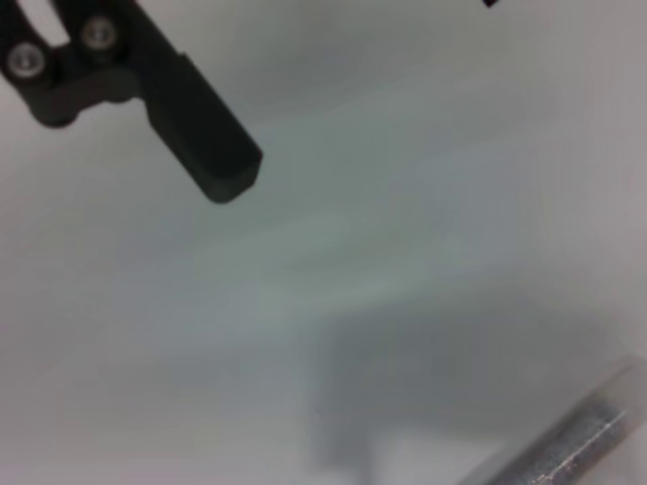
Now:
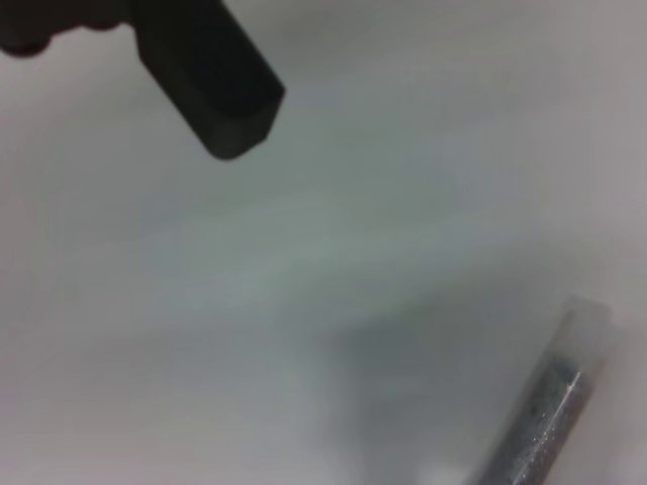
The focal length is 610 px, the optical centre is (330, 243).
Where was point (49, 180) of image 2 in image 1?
[76, 216]
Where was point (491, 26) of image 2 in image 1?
[483, 59]
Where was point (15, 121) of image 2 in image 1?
[44, 163]
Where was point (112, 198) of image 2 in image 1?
[134, 231]
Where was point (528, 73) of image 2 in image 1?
[519, 102]
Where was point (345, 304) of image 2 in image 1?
[352, 325]
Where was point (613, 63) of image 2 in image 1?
[600, 89]
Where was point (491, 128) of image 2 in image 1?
[486, 155]
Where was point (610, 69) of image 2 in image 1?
[597, 95]
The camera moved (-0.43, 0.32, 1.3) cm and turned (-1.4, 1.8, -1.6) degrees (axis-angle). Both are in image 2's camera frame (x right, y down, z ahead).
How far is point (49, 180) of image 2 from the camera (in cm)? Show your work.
Match in image 1: (76, 216)
Lens distortion: small
Without the rotation = (76, 216) rotated by (1.4, -1.8, 1.6) degrees = (54, 193)
Parallax in y = 193 - 180 = 13 px
Pixels from centre = 193 - 243 = -50 px
Depth = (focal length · move down - pixels from centre · move ahead) / parallax = (610 · 0.32 - (-50) · 1.3) / 13 = (195.2 - (-65)) / 13 = 260.2 / 13 = 20.0 cm
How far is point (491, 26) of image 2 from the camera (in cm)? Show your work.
Match in image 1: (483, 59)
Lens distortion: small
Without the rotation = (483, 59) rotated by (1.4, -1.8, 1.6) degrees = (469, 48)
Parallax in x = 469 - 491 = -22 px
Pixels from centre = 469 - 330 = 139 px
Depth = (focal length · move right - pixels from centre · move ahead) / parallax = (610 · (-0.43) - 139 · 1.3) / (-22) = (-262.3 - 180.7) / (-22) = -443 / (-22) = 20.1 cm
